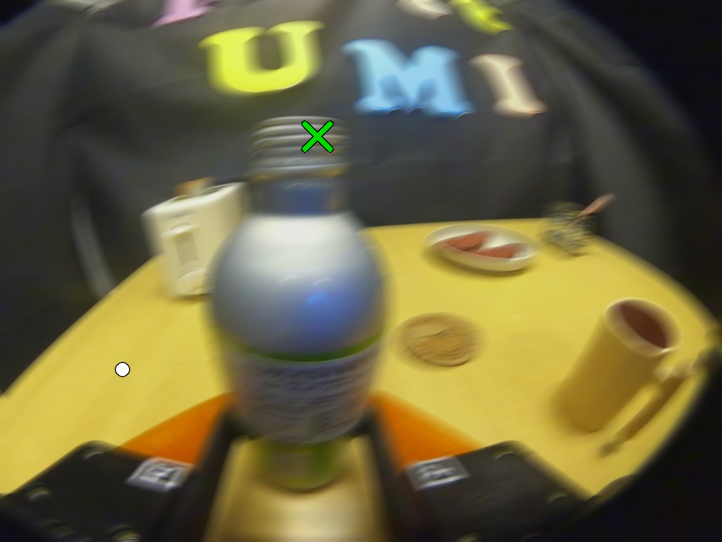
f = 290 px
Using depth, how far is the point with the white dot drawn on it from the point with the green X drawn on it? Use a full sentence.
The 3D distance between the point with the white dot drawn on it and the point with the green X drawn on it comes to 12.8 inches.
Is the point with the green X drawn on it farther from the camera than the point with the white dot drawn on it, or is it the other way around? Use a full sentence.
In this photo, of the point with the green X drawn on it and the point with the white dot drawn on it, the more distant one is the point with the white dot drawn on it.
